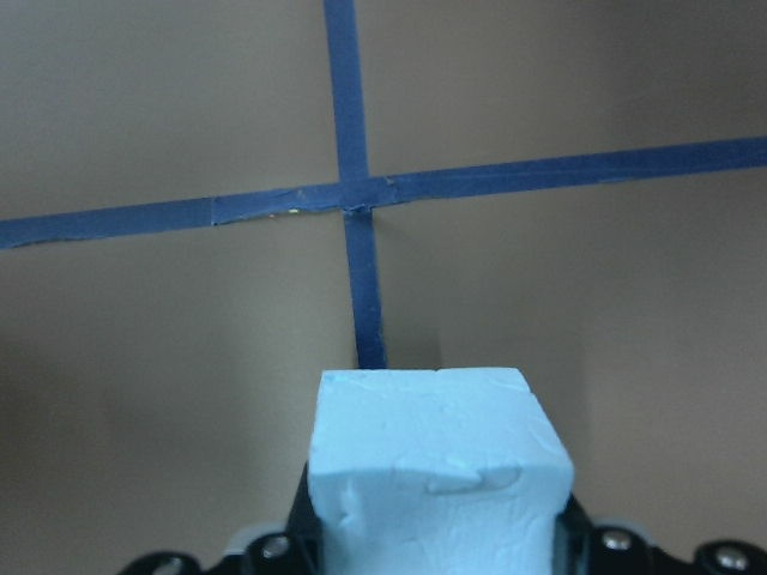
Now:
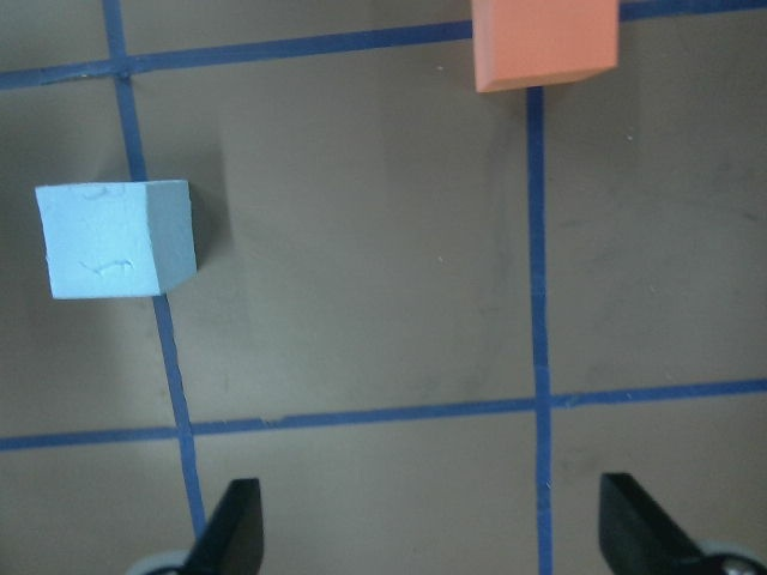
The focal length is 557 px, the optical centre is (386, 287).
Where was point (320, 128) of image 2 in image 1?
[699, 295]
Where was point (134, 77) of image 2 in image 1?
[379, 212]
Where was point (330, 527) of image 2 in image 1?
out of view
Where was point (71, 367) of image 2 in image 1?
out of view
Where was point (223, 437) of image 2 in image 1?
out of view
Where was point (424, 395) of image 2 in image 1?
out of view
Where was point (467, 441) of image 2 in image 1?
out of view
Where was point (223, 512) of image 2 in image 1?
on the gripper
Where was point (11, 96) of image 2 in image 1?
[159, 245]
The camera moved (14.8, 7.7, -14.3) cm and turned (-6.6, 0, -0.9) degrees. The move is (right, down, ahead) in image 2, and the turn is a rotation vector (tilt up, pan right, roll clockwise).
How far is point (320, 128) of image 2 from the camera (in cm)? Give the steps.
Same point in image 1: (699, 295)
Lens distortion: small
Corrected for the turn = (699, 295) rotated by (6.6, 0, 0.9) degrees = (701, 236)
Disparity in x = 701 - 320 = 381 px
Pixels from centre = 701 - 386 = 315 px
Depth = (focal length * move right - pixels from centre * move ahead) / disparity = (557 * 14.8 - 315 * (-14.3)) / 381 = (8243.6 - (-4504.5)) / 381 = 12748.1 / 381 = 33.5 cm
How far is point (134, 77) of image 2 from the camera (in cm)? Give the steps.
Same point in image 1: (379, 212)
Lens distortion: small
Corrected for the turn = (379, 212) rotated by (6.6, 0, 0.9) degrees = (381, 145)
Disparity in x = 381 - 134 = 247 px
Pixels from centre = 381 - 386 = -5 px
Depth = (focal length * move right - pixels from centre * move ahead) / disparity = (557 * 14.8 - (-5) * (-14.3)) / 247 = (8243.6 - 71.5) / 247 = 8172.1 / 247 = 33.1 cm
